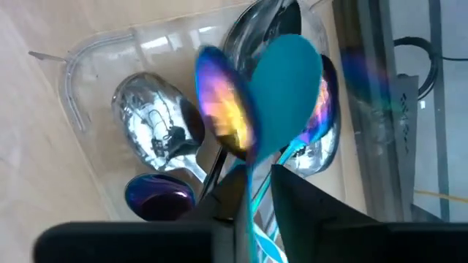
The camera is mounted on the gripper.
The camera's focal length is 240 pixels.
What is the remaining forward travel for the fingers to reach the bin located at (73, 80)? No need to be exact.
Approximately 2 cm
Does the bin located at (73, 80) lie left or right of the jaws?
Left
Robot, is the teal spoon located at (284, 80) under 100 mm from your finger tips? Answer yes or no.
Yes
